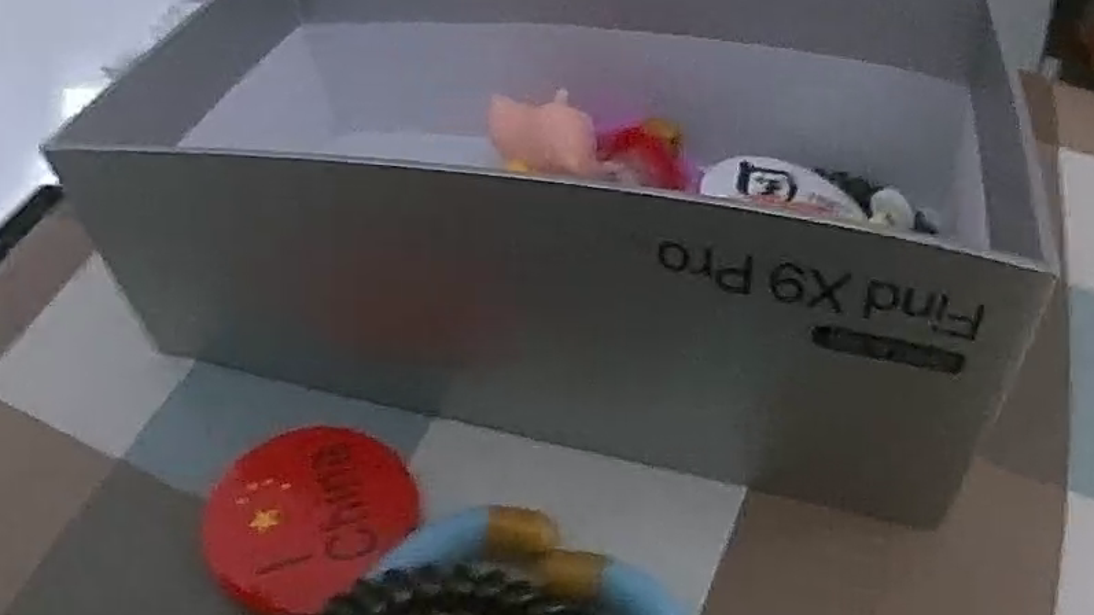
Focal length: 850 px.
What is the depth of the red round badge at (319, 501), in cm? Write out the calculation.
Physical size ≈ 4.1 cm
Endpoints: (220, 584), (386, 446)
Size in pixels = √((386 − 220)² + (584 − 446)²) = 216 px
Depth = focal length × physical size ÷ size in pixels = 850 × 4.1 ÷ 216 = 16.1 cm
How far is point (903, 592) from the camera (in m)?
0.127
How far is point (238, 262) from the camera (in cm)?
15.5
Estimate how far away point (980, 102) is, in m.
0.137
